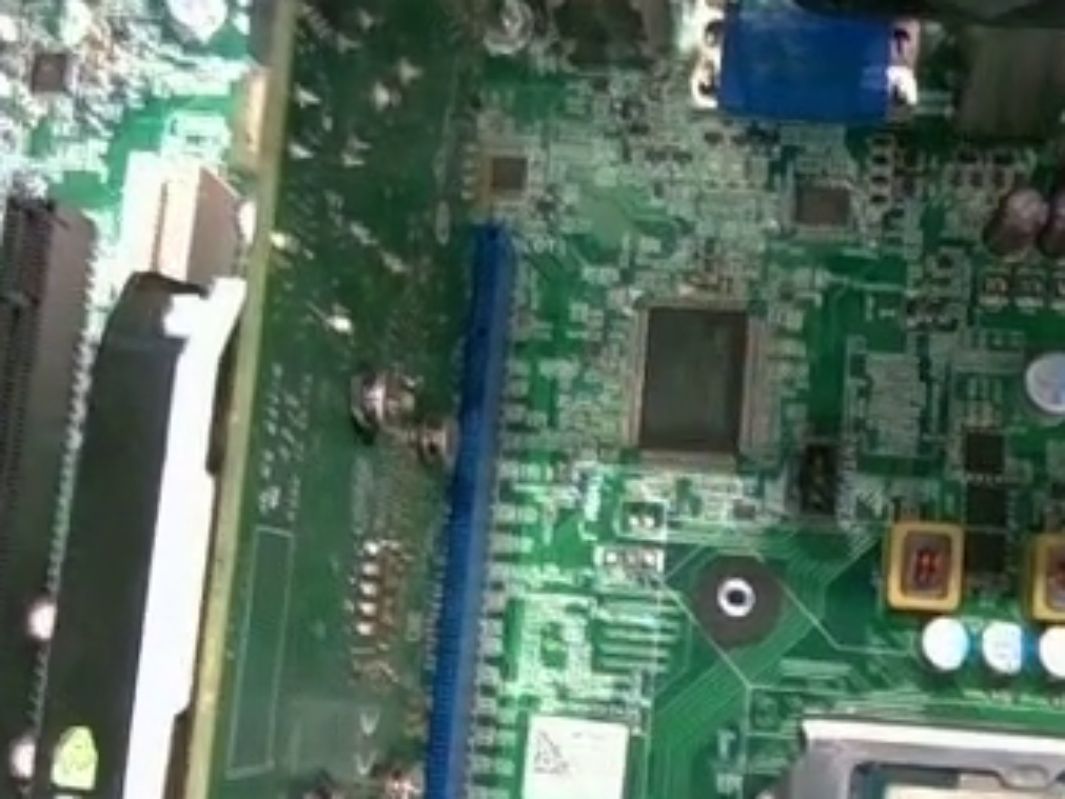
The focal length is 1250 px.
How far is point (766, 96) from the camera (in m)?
0.168
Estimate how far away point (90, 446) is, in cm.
10.1
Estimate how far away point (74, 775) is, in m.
0.099
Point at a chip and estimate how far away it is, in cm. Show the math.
Location: (687, 386)
Opposite edges: (687, 456), (698, 308)
Apparent size = sqrt((698 - 687)^2 + (456 - 308)^2) = 148 px
Real size ≈ 2.0 cm
Distance = focal length * real size / apparent size = 1250 * 2.0 / 148 = 16.9 cm
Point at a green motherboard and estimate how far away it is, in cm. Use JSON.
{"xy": [854, 472], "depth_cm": 16.9}
